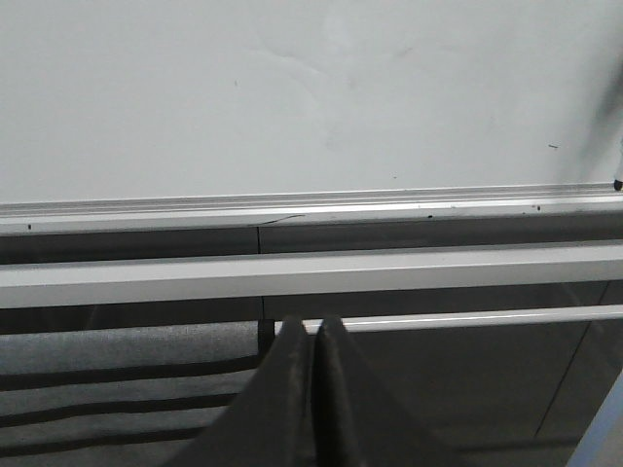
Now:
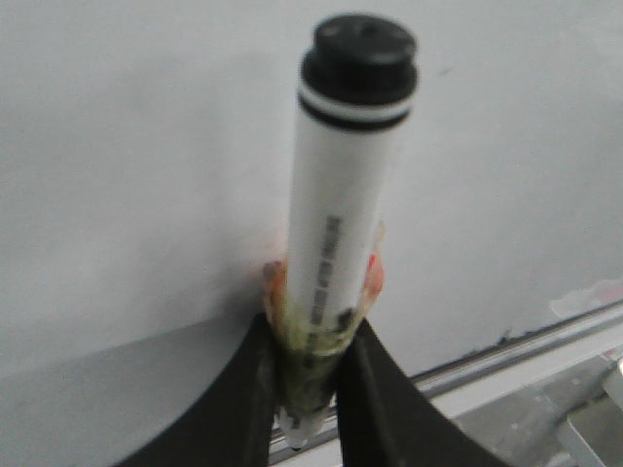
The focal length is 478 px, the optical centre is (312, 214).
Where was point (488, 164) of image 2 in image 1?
out of view
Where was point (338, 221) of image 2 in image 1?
out of view
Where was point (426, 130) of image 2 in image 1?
out of view
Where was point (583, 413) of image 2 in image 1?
out of view
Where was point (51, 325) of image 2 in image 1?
[585, 46]
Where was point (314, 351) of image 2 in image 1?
out of view
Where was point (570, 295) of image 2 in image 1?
out of view
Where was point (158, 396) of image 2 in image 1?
[595, 123]
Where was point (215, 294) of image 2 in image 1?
out of view
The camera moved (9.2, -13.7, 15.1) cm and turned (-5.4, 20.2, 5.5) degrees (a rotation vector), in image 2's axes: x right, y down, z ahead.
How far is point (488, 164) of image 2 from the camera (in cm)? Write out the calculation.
In image 1: out of view, so can't triangulate
Estimated depth ~ 12.9 cm
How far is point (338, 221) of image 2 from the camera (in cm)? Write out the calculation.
In image 1: out of view, so can't triangulate
Estimated depth ~ 7.4 cm
